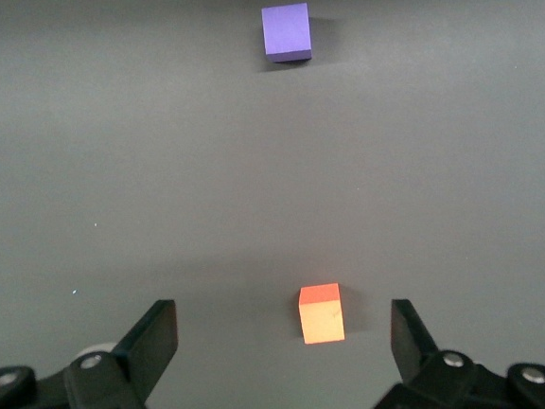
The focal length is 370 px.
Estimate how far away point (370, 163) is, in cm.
56.0
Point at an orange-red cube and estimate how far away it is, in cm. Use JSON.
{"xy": [321, 314], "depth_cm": 53.8}
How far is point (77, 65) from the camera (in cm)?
56.5
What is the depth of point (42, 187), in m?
0.60
